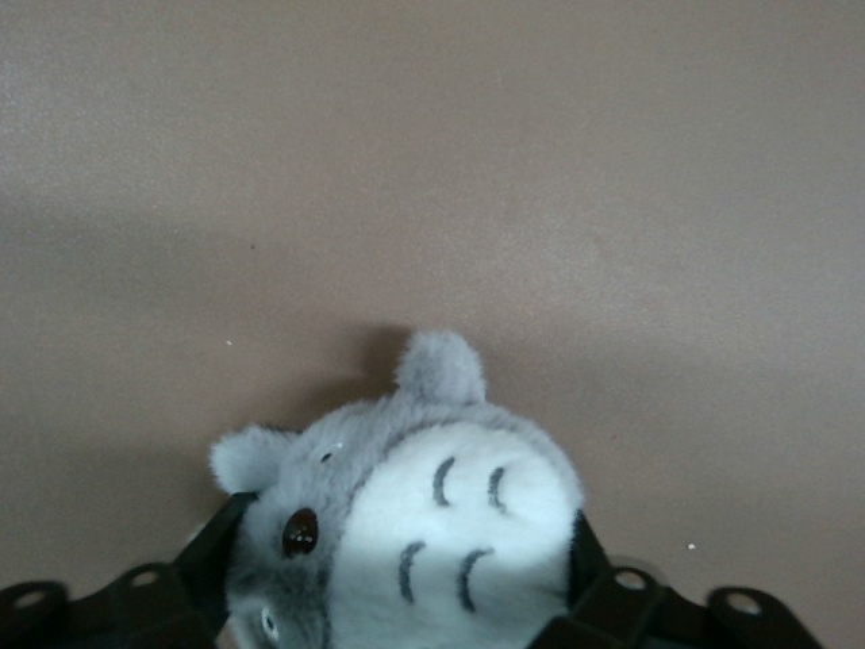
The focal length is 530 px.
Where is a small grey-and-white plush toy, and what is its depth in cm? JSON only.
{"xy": [410, 521], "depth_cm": 11.2}
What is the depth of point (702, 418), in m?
0.188
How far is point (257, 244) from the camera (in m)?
0.148
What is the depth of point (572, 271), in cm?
17.0
